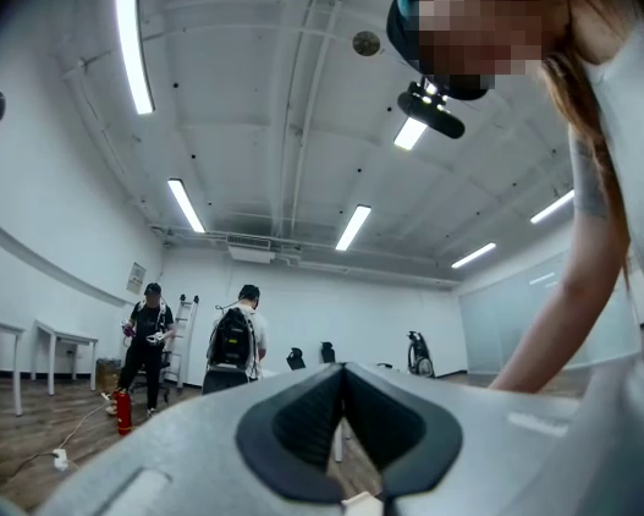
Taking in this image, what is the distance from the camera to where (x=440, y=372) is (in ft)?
11.09

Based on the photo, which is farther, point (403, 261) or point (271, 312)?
point (403, 261)

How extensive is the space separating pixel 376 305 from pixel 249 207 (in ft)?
10.50

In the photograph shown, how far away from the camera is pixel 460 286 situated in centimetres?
443.3

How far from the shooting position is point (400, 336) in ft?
11.84

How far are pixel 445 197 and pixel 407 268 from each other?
1.91 m

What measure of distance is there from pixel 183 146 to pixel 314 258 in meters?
2.82

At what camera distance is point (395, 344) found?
3506 millimetres

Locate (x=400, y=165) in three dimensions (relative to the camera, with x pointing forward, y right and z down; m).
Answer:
(2.440, 1.123, -1.374)

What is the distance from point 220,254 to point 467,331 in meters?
6.34

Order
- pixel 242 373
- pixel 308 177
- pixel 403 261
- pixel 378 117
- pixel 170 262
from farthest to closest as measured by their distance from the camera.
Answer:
pixel 403 261
pixel 170 262
pixel 308 177
pixel 378 117
pixel 242 373

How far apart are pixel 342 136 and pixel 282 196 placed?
1.20m

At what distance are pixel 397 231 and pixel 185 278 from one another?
4.52 m

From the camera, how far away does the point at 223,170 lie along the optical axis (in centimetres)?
238.2

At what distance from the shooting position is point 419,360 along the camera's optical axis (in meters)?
1.15

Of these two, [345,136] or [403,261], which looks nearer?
[345,136]

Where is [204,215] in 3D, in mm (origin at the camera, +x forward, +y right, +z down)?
(3138, -2185, -809)

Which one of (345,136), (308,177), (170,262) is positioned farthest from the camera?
(170,262)

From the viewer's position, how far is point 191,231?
10.449 feet

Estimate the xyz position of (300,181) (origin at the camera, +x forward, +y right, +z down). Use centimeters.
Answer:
(254.8, -31.8, -109.1)

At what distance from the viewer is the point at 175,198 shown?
8.552 ft

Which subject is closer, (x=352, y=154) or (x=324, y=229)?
(x=352, y=154)

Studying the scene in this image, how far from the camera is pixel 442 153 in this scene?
7.070 feet
